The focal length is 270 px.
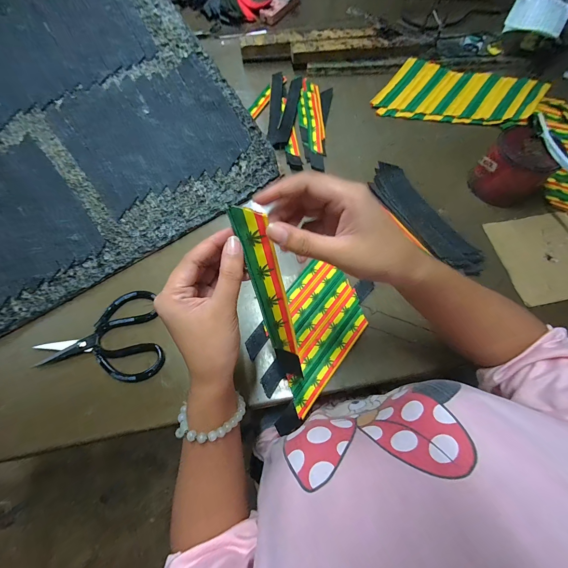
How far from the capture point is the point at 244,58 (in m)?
0.652

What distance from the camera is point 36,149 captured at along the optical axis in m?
0.442

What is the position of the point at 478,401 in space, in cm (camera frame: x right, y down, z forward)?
(17.1, 10.3, 23.8)

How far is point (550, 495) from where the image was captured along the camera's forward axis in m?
0.162

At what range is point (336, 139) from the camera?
0.562 metres

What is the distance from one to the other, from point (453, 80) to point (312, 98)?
1.128 feet

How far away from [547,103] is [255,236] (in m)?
0.791

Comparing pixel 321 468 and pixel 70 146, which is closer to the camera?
pixel 321 468

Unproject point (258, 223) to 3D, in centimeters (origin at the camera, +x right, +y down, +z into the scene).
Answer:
(-2.0, -4.7, 21.1)

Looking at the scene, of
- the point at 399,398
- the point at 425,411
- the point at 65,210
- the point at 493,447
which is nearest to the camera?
the point at 493,447

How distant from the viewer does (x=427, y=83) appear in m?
0.621

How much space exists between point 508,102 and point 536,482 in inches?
29.71

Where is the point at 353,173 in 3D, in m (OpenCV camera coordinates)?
(0.131, -0.208, 0.513)

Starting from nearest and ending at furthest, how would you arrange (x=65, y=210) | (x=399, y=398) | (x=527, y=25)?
1. (x=399, y=398)
2. (x=65, y=210)
3. (x=527, y=25)

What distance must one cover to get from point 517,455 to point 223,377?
0.713 feet

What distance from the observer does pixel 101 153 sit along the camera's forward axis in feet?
1.525

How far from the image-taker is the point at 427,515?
0.555ft

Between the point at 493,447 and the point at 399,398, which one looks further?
the point at 399,398

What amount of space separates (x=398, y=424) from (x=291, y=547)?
0.429 feet

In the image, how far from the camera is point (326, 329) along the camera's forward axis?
0.415 m

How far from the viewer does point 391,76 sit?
634 mm

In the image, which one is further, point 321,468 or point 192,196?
point 192,196

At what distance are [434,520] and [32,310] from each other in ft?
1.819
